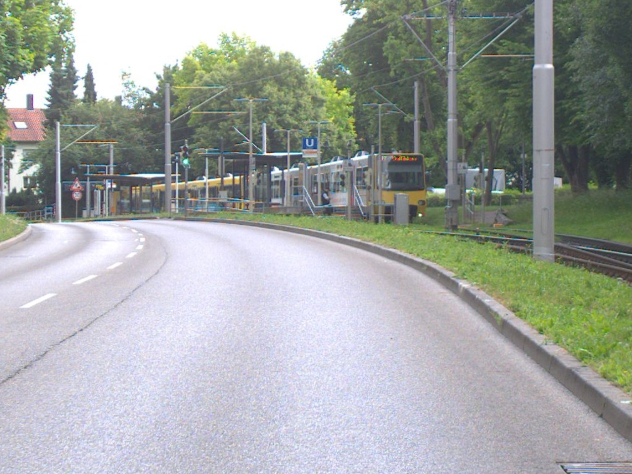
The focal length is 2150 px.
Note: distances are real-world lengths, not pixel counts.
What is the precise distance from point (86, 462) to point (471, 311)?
13.1 meters

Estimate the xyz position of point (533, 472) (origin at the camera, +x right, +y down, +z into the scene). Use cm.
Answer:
(114, 123, 1138)

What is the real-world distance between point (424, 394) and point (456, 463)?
3663mm

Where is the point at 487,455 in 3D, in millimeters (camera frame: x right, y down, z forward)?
(950, 1201, 11979)

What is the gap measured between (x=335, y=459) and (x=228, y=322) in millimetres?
11333

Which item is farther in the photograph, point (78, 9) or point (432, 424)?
point (78, 9)

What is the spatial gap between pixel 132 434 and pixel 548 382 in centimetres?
441

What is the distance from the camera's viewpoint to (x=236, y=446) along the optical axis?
12.4 m

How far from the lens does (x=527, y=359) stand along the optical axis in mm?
18115

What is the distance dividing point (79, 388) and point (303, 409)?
2.21 metres

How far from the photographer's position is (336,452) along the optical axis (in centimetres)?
1230

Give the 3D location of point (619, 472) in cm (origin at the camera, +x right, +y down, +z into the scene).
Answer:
(162, 125, 1162)

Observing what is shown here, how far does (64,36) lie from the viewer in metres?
62.0

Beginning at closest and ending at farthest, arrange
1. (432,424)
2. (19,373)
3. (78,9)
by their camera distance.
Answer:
1. (432,424)
2. (19,373)
3. (78,9)

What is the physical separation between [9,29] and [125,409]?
36.7 metres

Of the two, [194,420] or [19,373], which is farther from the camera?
[19,373]

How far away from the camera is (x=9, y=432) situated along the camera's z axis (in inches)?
512

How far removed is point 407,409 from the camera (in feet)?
47.5

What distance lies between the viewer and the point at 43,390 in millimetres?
15729

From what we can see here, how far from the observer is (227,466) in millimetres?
11479

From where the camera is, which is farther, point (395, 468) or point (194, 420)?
point (194, 420)

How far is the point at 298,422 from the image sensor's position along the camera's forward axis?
44.9ft

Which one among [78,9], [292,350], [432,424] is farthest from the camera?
[78,9]
